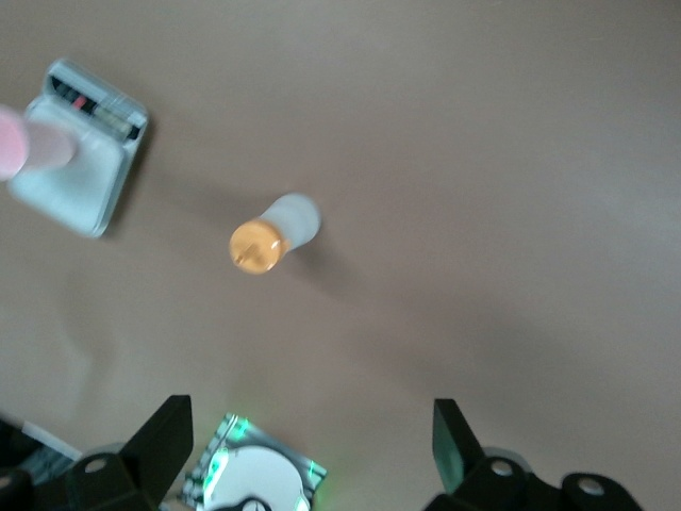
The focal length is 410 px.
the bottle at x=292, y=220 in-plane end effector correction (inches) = 1.8 left / 2.6 up
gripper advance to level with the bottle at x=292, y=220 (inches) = 12.7
